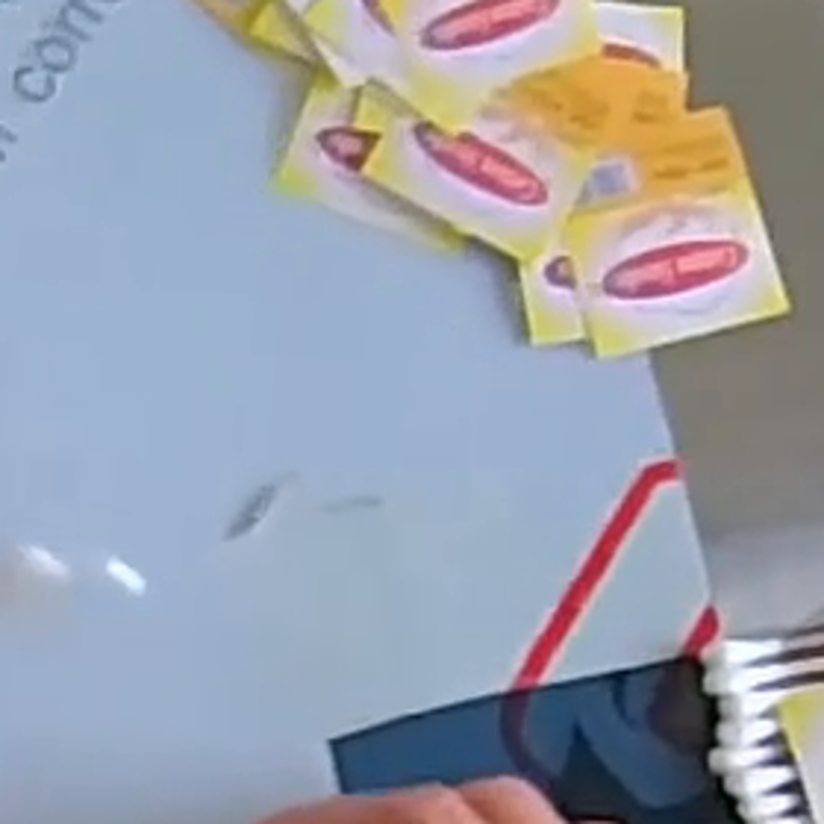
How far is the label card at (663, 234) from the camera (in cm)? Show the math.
Edges: (684, 112), (750, 326)
Physical span ≈ 4.4 cm
Span in the image = √((750 - 684)² + (326 - 112)²) = 224 px
Focal length ≈ 2070 px
Distance = focal length · physical span / span in the image = 2070 · 4.4 / 224 = 40.7 cm
